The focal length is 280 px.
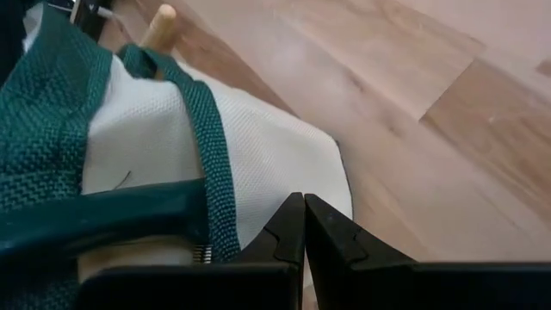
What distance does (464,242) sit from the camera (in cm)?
12.7

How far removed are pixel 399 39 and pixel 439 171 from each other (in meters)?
0.075

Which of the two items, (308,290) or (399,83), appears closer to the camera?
(399,83)

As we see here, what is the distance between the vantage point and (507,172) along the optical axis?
0.119 m

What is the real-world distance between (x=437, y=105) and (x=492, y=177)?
0.136 feet

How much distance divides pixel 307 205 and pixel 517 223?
0.095m

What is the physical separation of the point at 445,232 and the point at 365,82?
9.0 centimetres

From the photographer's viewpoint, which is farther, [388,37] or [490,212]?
[388,37]

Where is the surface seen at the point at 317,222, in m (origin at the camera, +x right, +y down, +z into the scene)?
(0.010, 0.019, 0.080)

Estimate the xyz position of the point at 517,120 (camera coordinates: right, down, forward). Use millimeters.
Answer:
(102, -15, 118)

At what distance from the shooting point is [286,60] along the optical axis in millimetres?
201

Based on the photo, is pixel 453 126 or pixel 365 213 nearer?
pixel 453 126

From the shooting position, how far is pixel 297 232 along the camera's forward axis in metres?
0.071

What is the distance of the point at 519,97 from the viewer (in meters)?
0.118

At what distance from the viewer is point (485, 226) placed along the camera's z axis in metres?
0.122

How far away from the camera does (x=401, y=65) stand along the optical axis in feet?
0.492

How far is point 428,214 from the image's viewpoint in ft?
0.449

